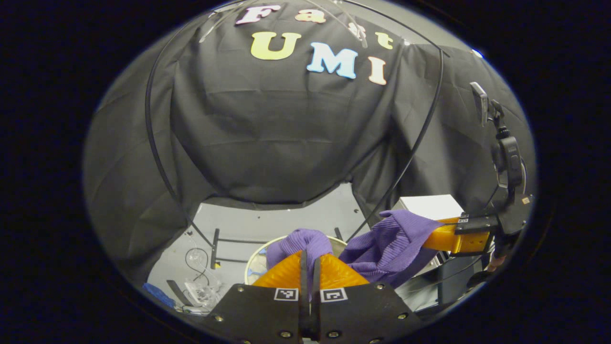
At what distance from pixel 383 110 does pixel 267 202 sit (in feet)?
4.17

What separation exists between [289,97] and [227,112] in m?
0.35

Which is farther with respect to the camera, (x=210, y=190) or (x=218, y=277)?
(x=210, y=190)

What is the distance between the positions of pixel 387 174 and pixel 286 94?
0.98 m

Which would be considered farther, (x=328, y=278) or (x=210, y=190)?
(x=210, y=190)

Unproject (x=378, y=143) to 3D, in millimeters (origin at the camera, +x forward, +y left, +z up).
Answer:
(1053, -568, 274)

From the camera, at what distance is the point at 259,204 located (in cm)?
138.2

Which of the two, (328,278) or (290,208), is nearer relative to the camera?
(328,278)

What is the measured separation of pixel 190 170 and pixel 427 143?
169.9 centimetres

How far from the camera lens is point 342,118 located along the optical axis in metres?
0.83

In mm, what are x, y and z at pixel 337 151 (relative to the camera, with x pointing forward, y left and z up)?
(1030, -225, 184)

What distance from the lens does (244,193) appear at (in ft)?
3.94

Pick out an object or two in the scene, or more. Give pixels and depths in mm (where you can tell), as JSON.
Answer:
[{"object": "hamper", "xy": [252, 260]}, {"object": "purple garment", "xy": [381, 238]}, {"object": "black cloth wall", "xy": [277, 134], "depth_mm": 846}, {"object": "grey floor", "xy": [287, 218], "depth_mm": 1313}]

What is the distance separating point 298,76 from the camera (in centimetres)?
62.3

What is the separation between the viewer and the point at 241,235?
1.16m

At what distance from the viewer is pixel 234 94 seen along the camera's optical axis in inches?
24.76

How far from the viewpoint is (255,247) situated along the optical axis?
43.06 inches

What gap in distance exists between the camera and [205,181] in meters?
1.04
